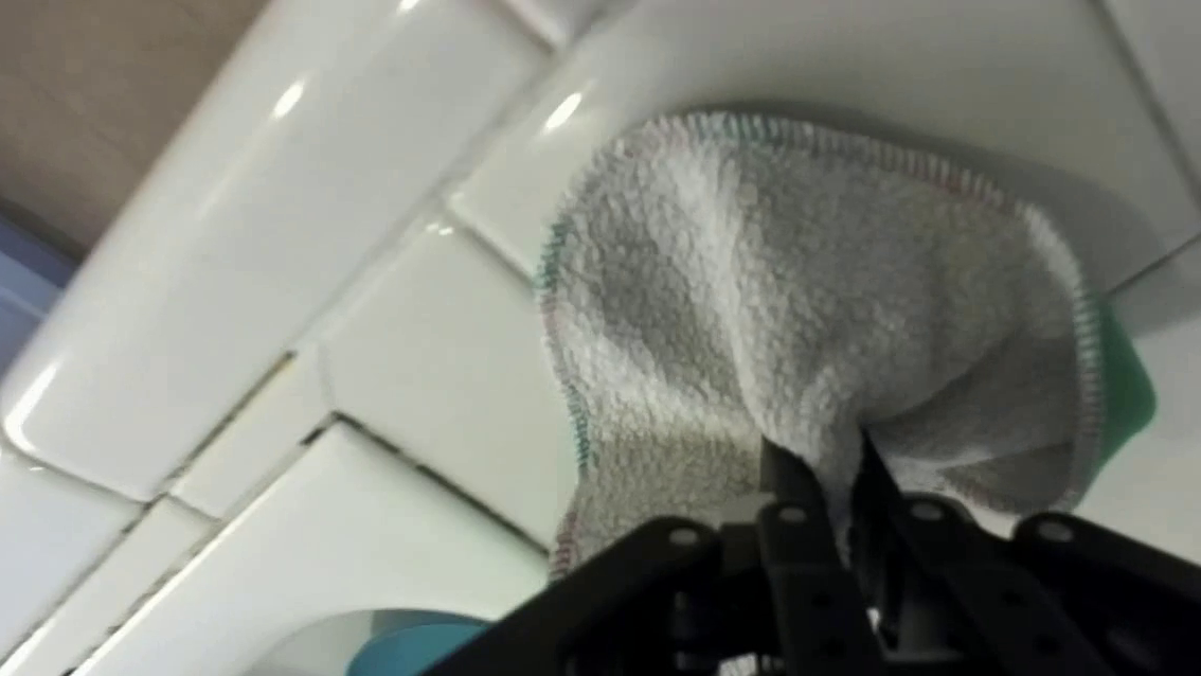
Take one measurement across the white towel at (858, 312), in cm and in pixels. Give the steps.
Physical size ≈ 10.4 cm
Edges: (551, 354), (1089, 281)
Size in pixels = √((1089 - 551)² + (354 - 281)²) = 543 px
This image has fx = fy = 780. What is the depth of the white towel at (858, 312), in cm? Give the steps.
Depth = focal length · physical size / size in pixels = 780 · 10.4 / 543 = 14.9 cm
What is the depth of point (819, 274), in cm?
14.1
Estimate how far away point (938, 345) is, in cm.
15.0
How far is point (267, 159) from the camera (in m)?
0.15
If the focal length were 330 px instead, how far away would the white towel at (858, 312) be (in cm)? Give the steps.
Depth = focal length · physical size / size in pixels = 330 · 10.4 / 543 = 6.3 cm
